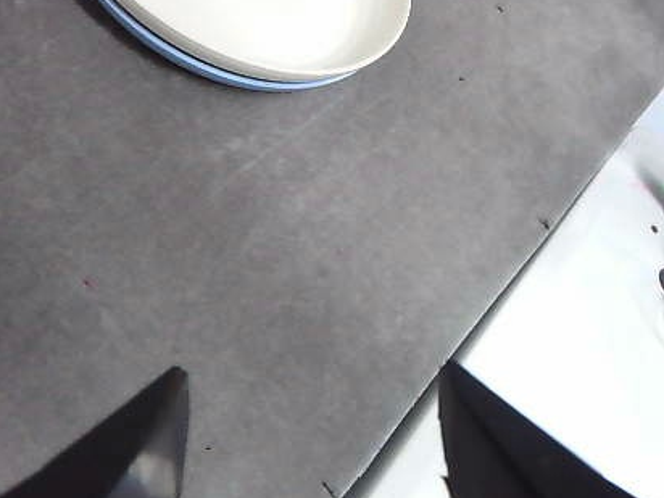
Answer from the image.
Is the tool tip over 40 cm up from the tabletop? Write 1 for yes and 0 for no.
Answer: 0
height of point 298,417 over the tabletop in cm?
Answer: 0.0 cm
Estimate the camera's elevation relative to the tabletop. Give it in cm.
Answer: 30.9 cm
